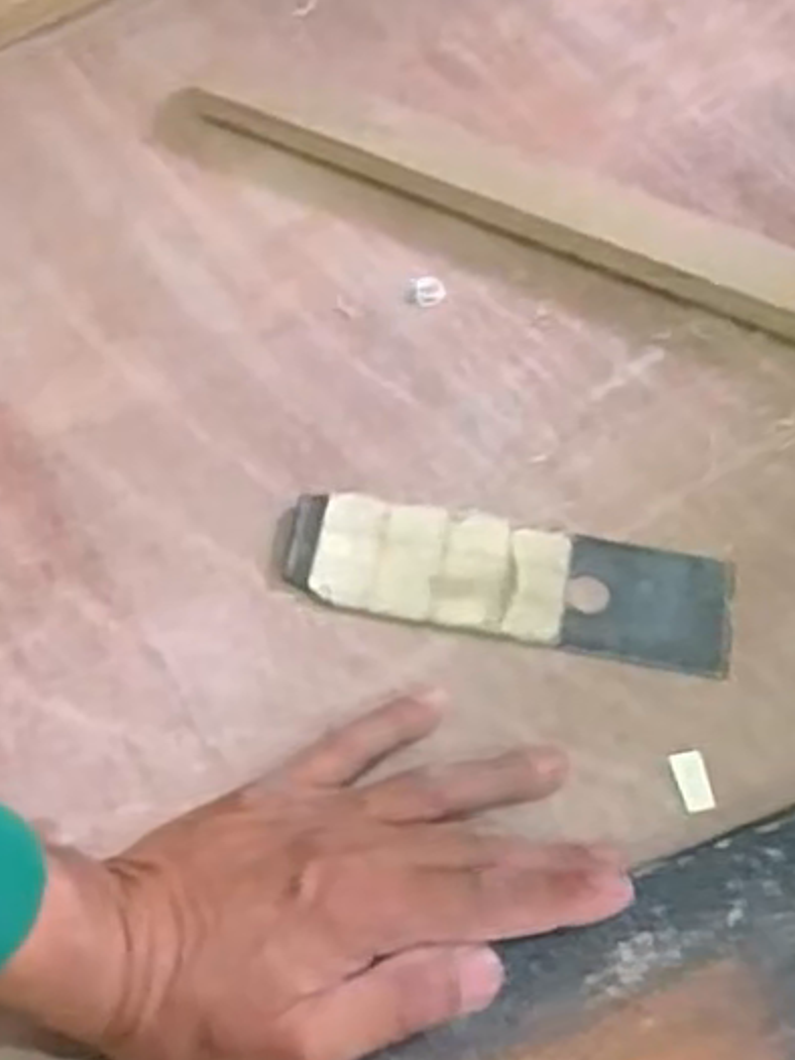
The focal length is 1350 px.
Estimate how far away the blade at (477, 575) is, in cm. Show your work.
Edges: (275, 537), (730, 623)
Physical size ≈ 18.3 cm
Size in pixels = √((730 − 275)² + (623 − 537)²) = 463 px
Depth = focal length × physical size ÷ size in pixels = 1350 × 18.3 ÷ 463 = 53.4 cm
